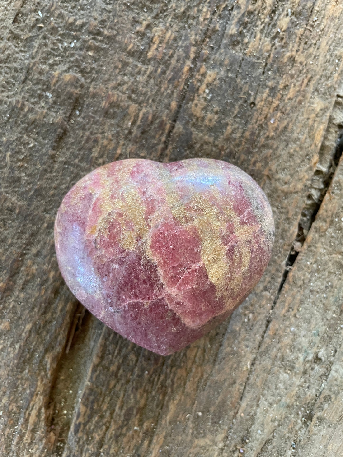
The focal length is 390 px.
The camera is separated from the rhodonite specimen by 5 in.
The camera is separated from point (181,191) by 5 in.
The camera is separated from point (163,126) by 7 in.
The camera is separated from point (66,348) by 7 in.
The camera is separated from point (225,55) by 6 in.
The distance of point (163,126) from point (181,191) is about 2 in.
